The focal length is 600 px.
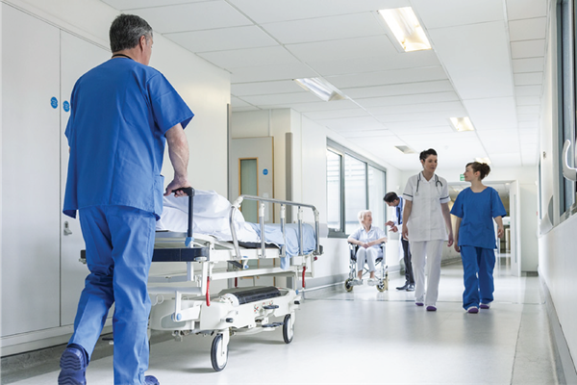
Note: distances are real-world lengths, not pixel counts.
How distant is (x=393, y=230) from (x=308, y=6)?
5214mm

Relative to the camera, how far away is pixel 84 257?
10.9ft

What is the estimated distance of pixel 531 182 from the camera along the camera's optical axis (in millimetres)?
13445

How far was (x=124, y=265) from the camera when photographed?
7.38 feet

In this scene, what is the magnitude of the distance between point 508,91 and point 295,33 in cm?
300

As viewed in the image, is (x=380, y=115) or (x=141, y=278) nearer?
(x=141, y=278)

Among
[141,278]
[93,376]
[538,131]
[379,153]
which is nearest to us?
[141,278]

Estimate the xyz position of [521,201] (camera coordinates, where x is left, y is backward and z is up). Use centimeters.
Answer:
(-527, -1349, -21)

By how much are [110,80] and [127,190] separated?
46 cm

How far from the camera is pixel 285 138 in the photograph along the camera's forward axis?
7754mm

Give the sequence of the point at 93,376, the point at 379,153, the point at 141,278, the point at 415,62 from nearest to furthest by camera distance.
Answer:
the point at 141,278 → the point at 93,376 → the point at 415,62 → the point at 379,153

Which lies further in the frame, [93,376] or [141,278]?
[93,376]

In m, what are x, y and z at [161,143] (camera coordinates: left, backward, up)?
(0.53, -2.50, 0.20)

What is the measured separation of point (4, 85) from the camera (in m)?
3.25

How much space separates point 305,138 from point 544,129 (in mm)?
3083

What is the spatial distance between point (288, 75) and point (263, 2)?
1.99m

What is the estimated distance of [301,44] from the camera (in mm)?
5223

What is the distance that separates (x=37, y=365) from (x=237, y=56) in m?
3.22

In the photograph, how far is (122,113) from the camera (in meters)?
2.34

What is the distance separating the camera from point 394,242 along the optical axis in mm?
12992

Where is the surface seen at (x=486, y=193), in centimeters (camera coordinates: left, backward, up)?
(-194, -586, -1)

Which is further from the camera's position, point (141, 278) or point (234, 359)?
point (234, 359)

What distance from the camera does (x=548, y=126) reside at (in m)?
5.38
